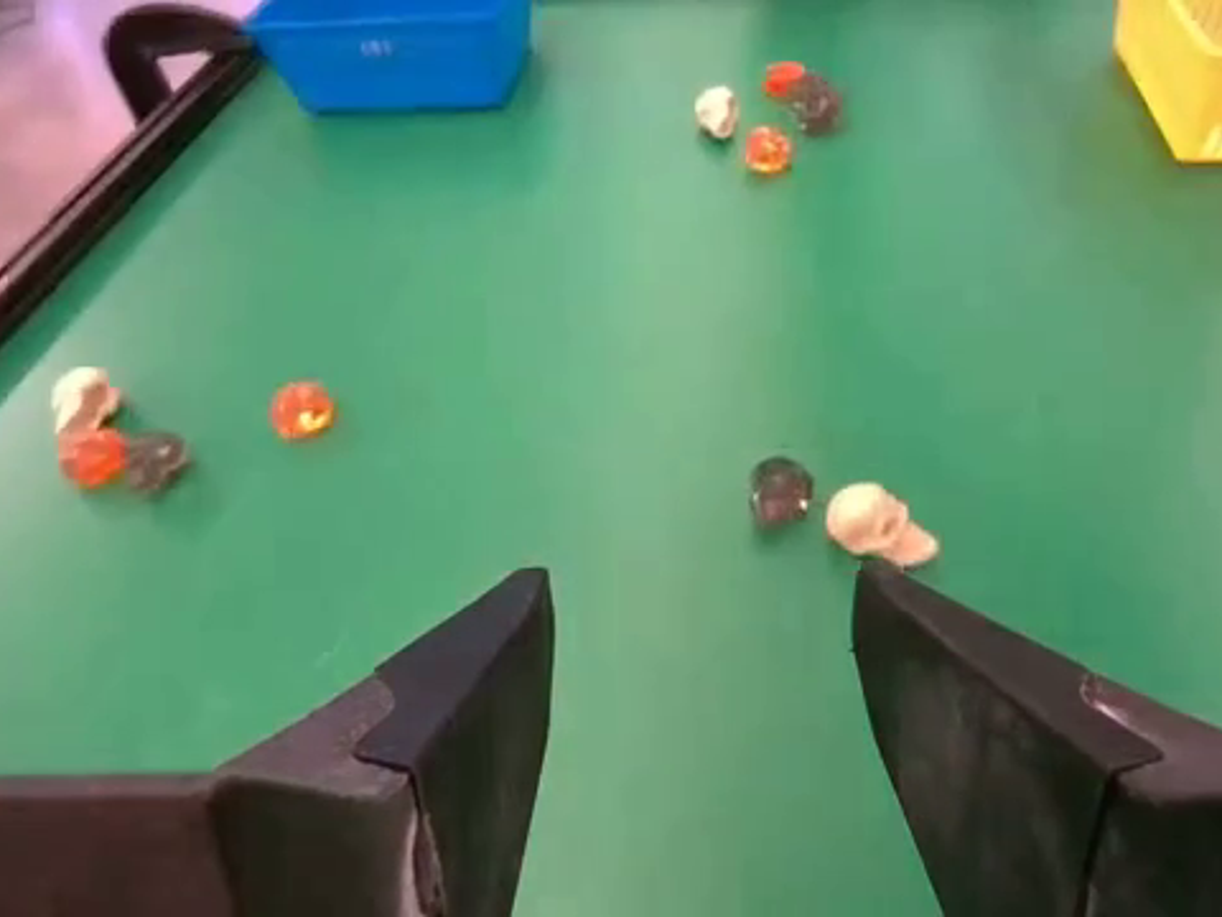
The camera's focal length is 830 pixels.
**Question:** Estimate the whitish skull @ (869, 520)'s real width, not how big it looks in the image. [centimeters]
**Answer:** 2.1cm

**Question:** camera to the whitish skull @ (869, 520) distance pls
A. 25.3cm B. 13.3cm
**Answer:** A

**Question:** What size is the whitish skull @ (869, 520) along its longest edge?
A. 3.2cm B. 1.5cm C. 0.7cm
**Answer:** A

